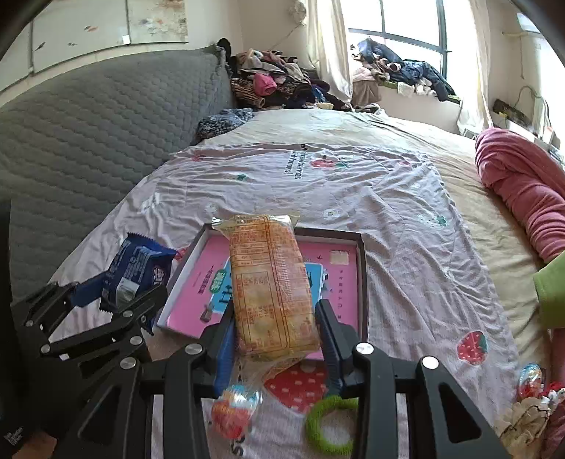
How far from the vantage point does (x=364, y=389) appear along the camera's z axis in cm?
5.3

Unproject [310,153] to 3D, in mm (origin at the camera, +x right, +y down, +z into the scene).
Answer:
(94, -259, 734)

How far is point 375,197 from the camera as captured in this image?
0.49 metres

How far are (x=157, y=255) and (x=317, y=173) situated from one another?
52.6 cm

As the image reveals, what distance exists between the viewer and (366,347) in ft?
0.23

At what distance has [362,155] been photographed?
707mm

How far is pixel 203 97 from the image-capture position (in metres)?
1.12

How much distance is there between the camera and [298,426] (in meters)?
0.19

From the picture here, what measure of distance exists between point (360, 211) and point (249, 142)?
62.3 centimetres

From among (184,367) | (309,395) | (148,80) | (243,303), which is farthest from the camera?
(148,80)

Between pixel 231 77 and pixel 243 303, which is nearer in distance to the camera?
pixel 243 303

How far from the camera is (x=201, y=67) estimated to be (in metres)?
1.09

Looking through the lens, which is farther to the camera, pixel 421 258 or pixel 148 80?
pixel 148 80

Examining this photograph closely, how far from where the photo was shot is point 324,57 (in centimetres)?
177.6

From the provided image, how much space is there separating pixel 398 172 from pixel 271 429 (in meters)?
0.69

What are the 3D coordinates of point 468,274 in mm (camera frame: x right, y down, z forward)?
(361, 78, 318)

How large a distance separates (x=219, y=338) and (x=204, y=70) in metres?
1.56

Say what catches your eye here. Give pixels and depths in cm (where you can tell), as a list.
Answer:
- red-and-blue wrapped sweet (234, 410): 17.7 cm
- green ring (330, 425)
- strawberry-print sheet (411, 219): 44.5 cm
- yellow snack packet (271, 285): 11.0 cm
